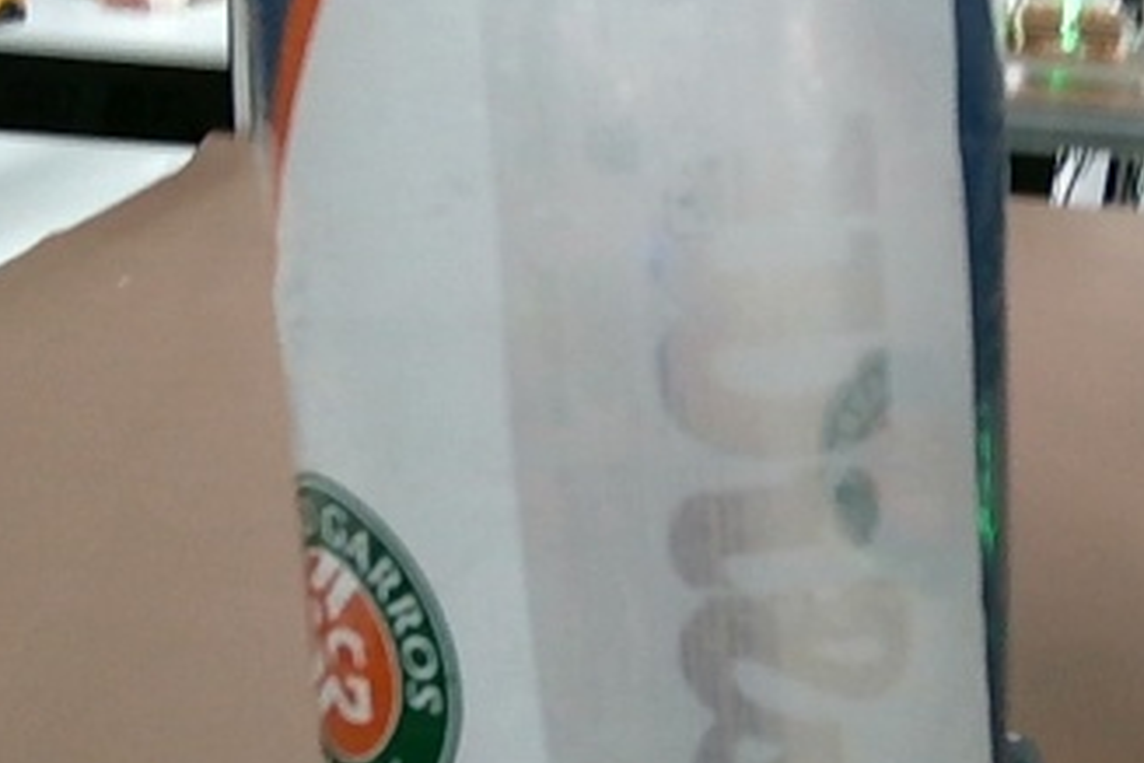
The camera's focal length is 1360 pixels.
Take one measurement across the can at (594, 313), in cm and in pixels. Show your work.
True size ≈ 6.0 cm
Edge pixels: (282, 317), (999, 310)
Apparent size = √((999 - 282)² + (317 - 310)²) = 717 px
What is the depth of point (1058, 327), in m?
0.877
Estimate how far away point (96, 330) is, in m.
0.734
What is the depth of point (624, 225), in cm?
10.2
